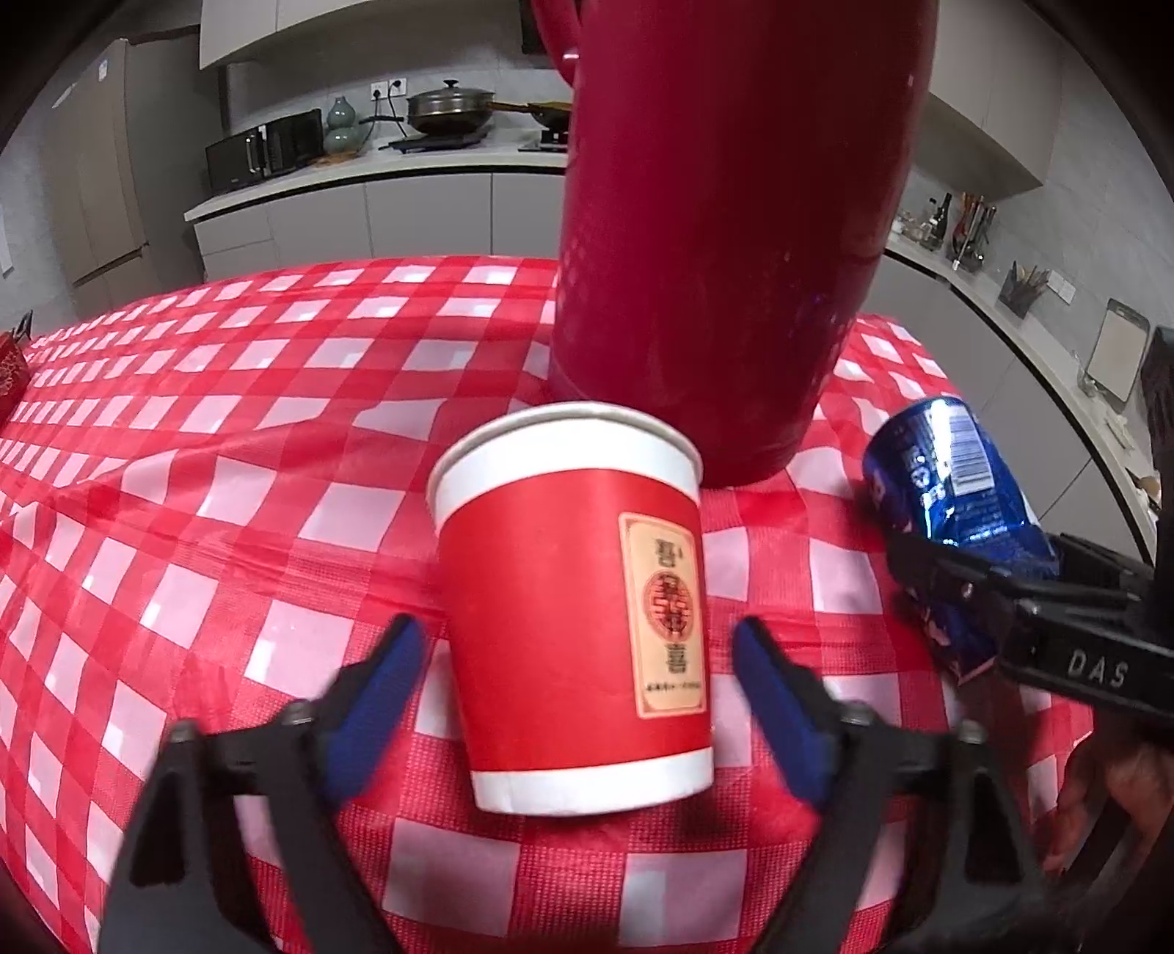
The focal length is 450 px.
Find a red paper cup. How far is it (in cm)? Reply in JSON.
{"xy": [577, 610], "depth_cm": 8.0}
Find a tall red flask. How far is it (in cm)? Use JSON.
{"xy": [734, 221], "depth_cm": 10.6}
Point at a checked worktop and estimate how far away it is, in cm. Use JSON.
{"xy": [221, 456], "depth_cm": 16.4}
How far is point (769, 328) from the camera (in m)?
0.131
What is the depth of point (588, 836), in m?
0.095
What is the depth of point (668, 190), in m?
0.105
